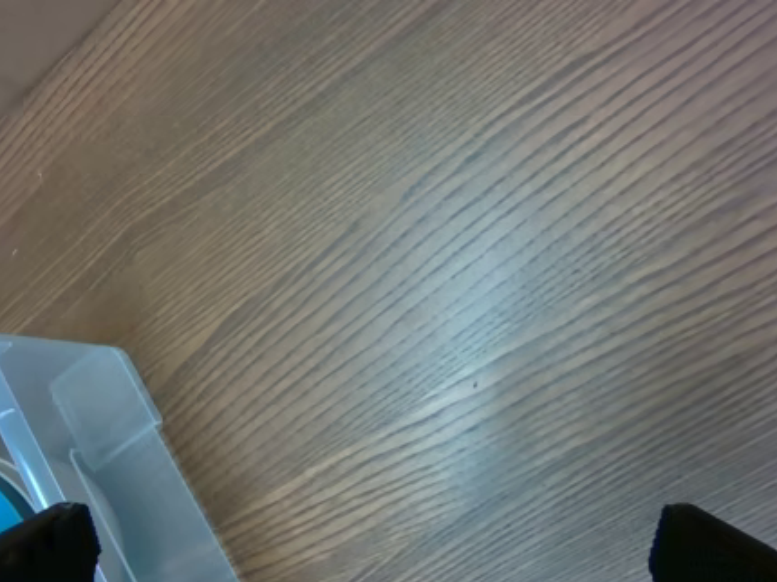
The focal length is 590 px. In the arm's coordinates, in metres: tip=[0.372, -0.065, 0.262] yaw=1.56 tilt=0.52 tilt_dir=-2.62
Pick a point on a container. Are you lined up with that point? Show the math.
Container: at (35, 400)
Where the gripper would land: (493, 386)
Error right in the picture ~ -0.246 m
Error up in the picture ~ -0.006 m
Picture right, in the arm's axes = (cos(yaw), sin(yaw)) = (cos(1.56), sin(1.56)) = (0.011, 1.000)
Picture up, in the arm's axes = (-sin(yaw), cos(yaw)) = (-1.000, 0.011)
Move = error right * picture right + error up * picture up = -0.246 * (0.011, 1.000) + (-0.006) * (-1.000, 0.011) = (0.003, -0.246) m
Target = tip + move = (0.372, -0.065) + (0.003, -0.246) = (0.375, -0.311) m
Distance to move = sqrt(0.003**2 + (-0.246)**2) = 0.246 m
Lined up (within 0.02 m)? 0.246 >= 0.02, so no
